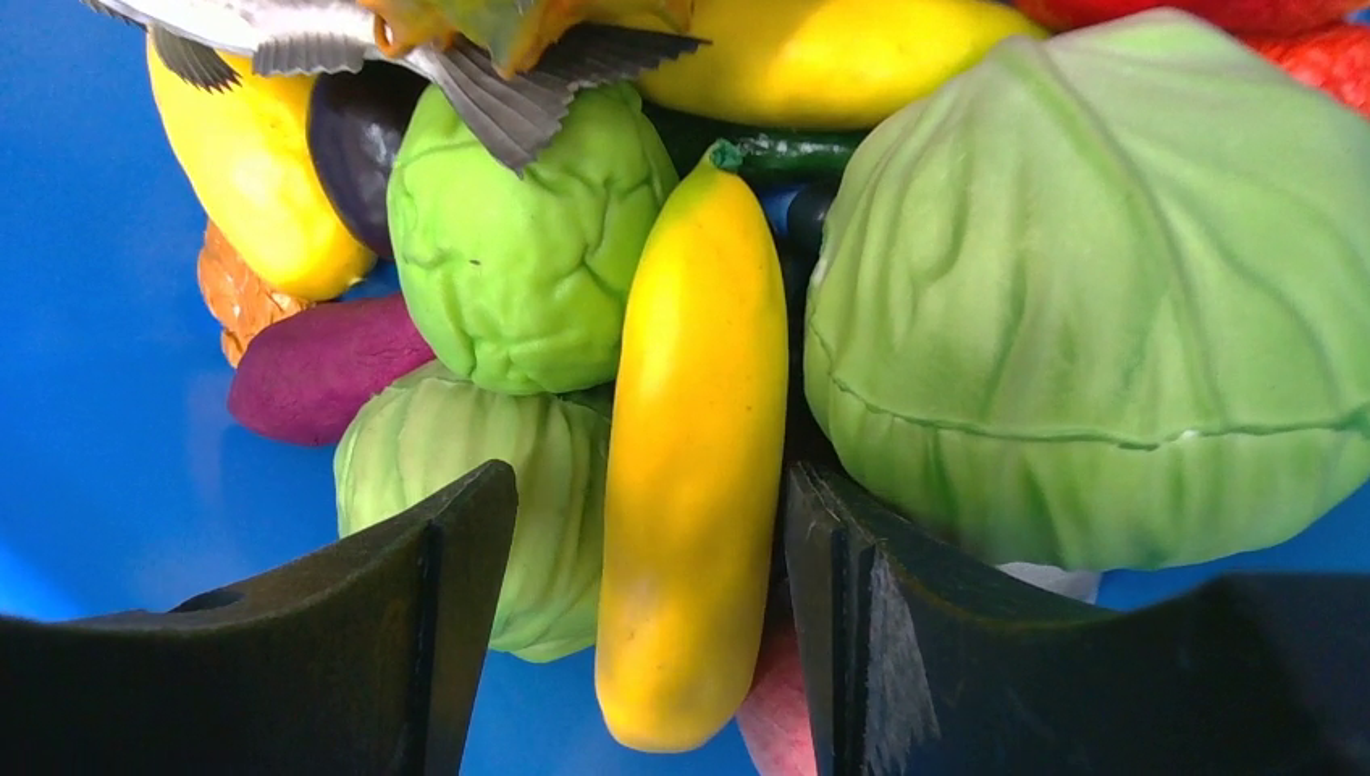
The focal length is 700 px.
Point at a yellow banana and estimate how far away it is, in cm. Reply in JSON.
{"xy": [697, 432], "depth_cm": 12.6}
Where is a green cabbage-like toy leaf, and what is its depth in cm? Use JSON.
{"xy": [1086, 340], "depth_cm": 9.2}
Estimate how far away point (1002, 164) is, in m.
0.101
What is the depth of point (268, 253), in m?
0.229
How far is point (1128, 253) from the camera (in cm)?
9.0
